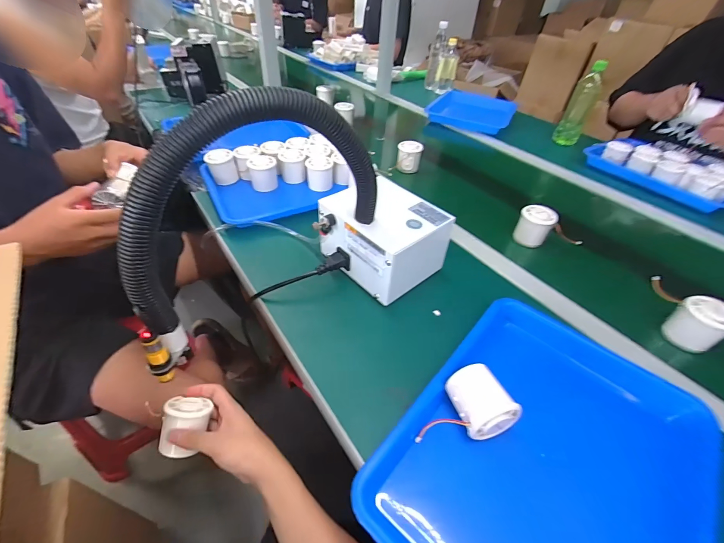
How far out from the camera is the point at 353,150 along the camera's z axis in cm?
36.2

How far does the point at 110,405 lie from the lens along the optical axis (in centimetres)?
62.7

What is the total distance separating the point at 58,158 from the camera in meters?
0.639

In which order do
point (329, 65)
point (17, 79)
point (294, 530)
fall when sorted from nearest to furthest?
point (294, 530) < point (17, 79) < point (329, 65)

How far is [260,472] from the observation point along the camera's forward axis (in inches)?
14.61

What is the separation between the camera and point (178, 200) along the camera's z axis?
0.923 meters

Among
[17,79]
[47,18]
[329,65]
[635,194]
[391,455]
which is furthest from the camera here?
[329,65]

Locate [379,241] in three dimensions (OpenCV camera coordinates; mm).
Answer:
(22, -39, 422)

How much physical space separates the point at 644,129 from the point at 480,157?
497 mm

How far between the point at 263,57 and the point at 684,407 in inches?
45.70

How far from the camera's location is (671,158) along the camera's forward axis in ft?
2.624

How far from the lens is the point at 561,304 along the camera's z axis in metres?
0.501

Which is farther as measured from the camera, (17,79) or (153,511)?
(153,511)

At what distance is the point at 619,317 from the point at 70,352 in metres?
0.970

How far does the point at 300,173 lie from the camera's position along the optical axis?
69.8 centimetres

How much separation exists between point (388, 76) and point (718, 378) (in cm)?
132.6

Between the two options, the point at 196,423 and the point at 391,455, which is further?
the point at 196,423

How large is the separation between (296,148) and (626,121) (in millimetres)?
1060

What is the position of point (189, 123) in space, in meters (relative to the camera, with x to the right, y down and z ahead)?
(-0.138, -0.119, 0.260)

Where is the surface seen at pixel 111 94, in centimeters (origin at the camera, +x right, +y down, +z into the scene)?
(-77.6, -55.0, 100.6)

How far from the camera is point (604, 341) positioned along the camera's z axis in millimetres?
465

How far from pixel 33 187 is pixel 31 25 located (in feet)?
2.350

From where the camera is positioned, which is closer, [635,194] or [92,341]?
[92,341]
